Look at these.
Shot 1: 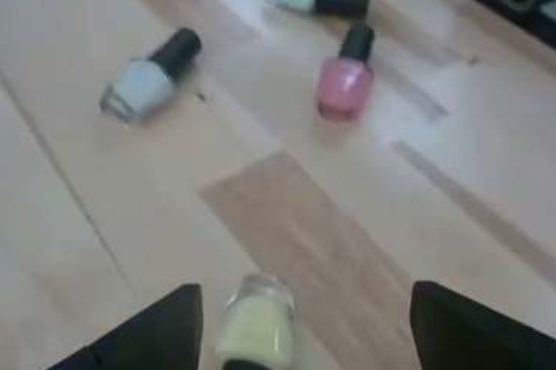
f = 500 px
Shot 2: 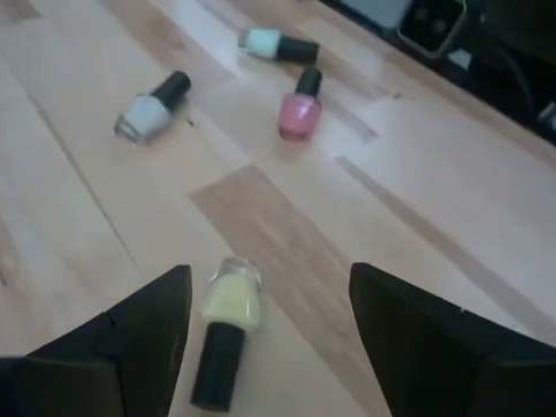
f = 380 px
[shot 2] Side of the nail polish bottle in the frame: left.
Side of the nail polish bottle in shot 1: left.
